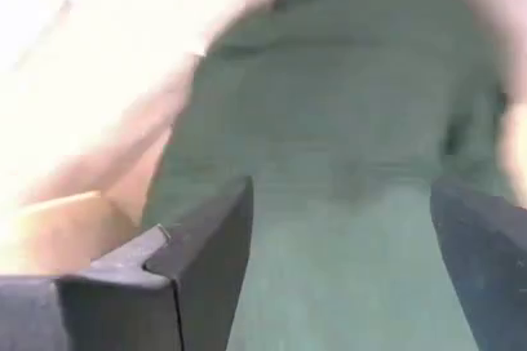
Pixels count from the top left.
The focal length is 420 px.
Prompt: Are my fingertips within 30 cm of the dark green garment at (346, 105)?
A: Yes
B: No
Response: A

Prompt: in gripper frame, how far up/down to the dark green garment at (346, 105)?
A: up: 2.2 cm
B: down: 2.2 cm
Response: B

